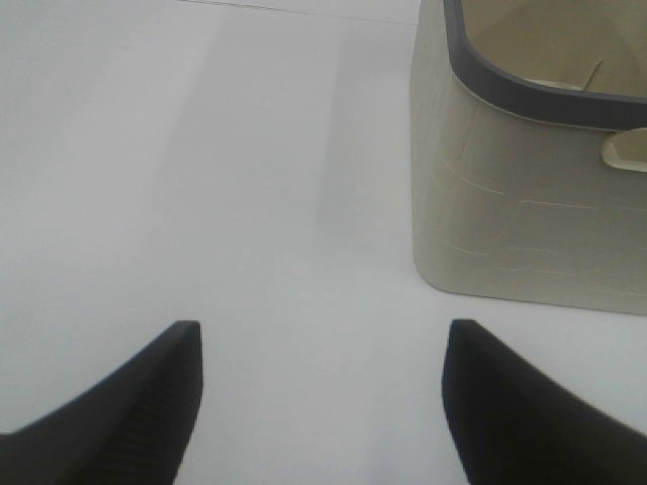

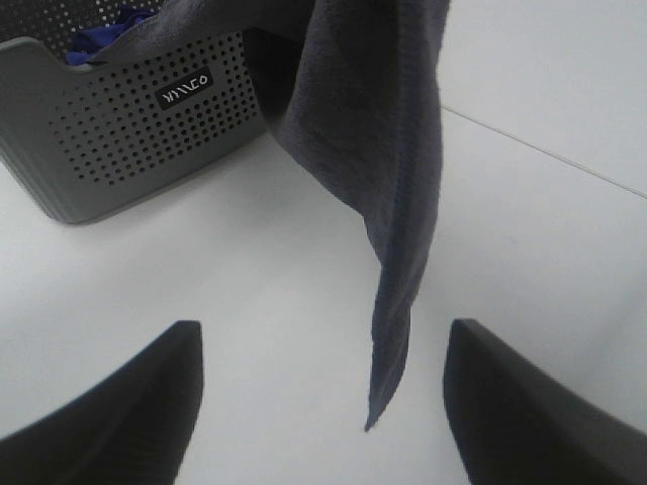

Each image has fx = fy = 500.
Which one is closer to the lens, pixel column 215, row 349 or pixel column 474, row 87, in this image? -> pixel column 215, row 349
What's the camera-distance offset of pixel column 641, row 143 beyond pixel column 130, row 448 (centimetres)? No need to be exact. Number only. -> 47
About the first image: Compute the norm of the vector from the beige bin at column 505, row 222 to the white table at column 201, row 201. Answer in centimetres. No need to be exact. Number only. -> 27
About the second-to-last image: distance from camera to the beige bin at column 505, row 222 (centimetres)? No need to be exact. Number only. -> 34
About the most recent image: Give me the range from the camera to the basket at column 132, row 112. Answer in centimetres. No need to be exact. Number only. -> 45
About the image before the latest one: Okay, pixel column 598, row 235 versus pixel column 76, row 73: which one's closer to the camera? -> pixel column 598, row 235
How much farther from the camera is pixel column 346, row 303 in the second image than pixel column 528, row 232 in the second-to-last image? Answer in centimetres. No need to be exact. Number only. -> 9
